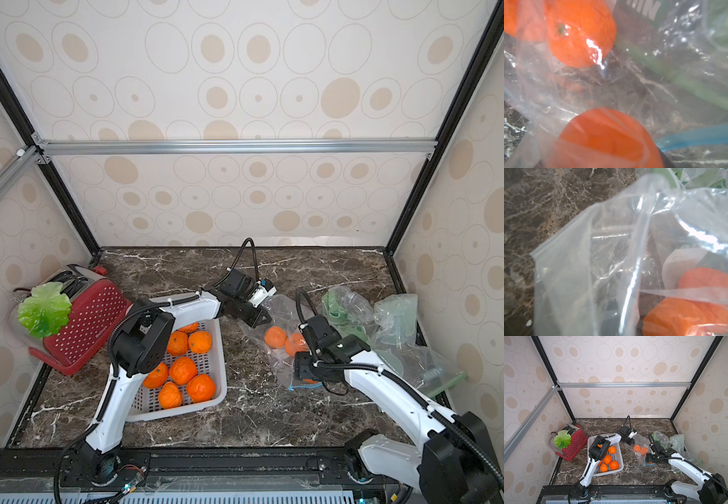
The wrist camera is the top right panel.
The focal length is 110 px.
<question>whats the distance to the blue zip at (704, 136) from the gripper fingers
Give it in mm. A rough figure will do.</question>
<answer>148</answer>
